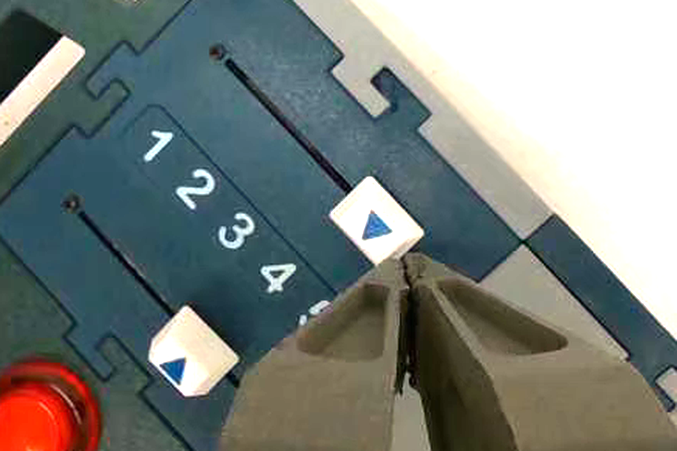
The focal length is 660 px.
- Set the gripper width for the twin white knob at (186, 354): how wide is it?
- 1.9 cm
